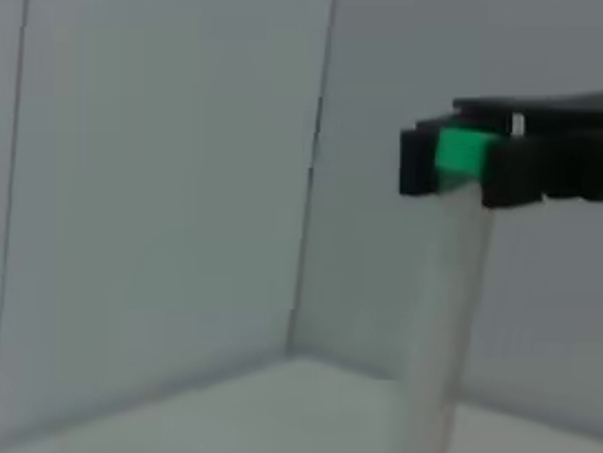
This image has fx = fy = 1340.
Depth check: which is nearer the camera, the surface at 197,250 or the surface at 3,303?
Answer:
The surface at 3,303 is closer.
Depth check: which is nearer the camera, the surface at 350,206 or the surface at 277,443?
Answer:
The surface at 277,443 is closer.
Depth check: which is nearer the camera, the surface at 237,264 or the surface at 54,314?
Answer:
The surface at 54,314 is closer.
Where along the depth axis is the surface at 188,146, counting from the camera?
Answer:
It's 0.923 meters away.
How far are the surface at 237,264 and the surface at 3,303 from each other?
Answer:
approx 0.268 meters
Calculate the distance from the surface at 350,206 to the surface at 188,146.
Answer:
Estimated: 0.205 meters.
